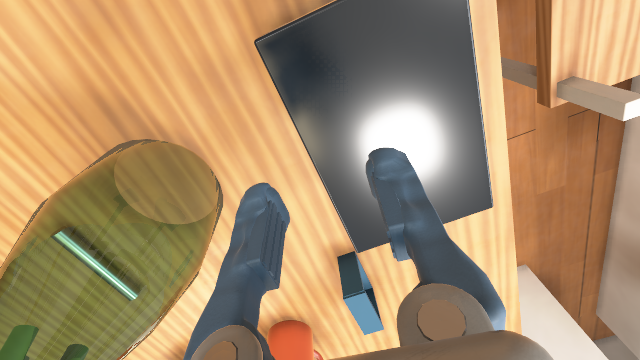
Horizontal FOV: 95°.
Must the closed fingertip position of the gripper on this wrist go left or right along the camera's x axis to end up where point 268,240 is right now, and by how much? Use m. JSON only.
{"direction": "left", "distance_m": 0.020}

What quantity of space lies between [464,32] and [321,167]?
11.0cm

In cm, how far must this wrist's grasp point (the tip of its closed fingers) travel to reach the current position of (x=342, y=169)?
7.3

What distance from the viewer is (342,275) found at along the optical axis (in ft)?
1.432

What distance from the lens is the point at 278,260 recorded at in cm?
10.4

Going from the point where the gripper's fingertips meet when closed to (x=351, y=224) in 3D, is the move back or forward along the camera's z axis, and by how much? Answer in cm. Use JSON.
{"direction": "forward", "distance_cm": 9.6}

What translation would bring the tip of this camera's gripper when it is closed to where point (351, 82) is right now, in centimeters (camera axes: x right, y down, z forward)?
(1.6, -5.9, 4.2)

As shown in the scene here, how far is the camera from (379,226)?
0.222m

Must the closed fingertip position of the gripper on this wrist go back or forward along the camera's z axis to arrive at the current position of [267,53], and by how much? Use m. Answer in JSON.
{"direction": "forward", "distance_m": 0.032}

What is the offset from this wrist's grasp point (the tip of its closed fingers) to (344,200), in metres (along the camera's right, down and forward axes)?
(0.015, 0.011, 0.085)

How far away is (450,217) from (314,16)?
0.550 feet

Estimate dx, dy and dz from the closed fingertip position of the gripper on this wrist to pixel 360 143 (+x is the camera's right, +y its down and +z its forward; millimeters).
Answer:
(23, -27, 62)

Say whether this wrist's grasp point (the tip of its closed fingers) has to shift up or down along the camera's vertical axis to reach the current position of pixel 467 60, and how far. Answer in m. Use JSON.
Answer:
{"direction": "up", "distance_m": 0.071}

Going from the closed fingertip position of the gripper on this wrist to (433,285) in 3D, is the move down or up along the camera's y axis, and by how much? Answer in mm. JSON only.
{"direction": "down", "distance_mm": 20}

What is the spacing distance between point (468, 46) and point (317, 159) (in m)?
0.106

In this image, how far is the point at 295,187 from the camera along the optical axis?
1.305 feet

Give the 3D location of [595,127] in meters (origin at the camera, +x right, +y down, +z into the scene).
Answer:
(1.183, -0.225, 1.256)

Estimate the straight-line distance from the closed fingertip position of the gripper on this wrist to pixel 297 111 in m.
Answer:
0.068

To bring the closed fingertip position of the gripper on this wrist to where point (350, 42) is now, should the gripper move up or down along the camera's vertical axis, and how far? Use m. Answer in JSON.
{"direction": "up", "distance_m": 0.077}

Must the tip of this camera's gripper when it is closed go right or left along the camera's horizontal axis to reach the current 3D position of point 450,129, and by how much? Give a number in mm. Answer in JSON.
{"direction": "right", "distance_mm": 80}
